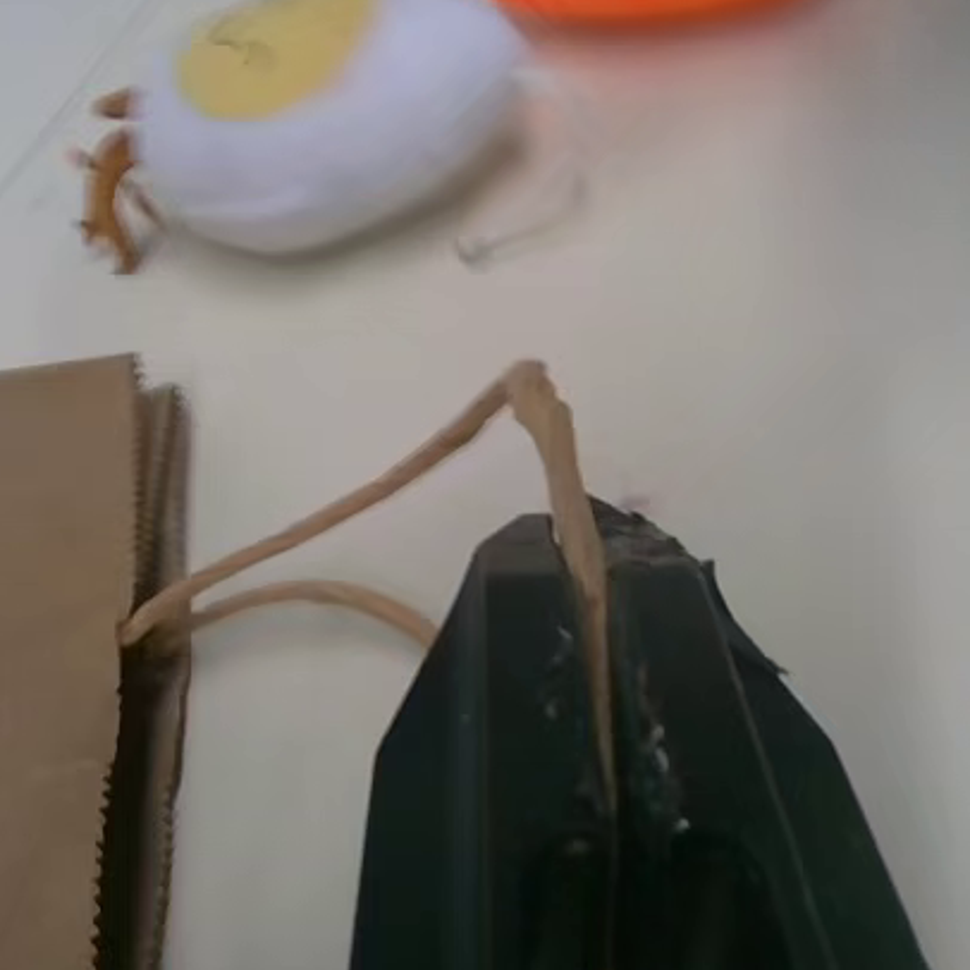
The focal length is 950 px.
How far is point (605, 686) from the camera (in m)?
0.07
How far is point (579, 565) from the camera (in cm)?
7.7
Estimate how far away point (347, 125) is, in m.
0.19
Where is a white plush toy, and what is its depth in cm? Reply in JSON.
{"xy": [318, 108], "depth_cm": 19.4}
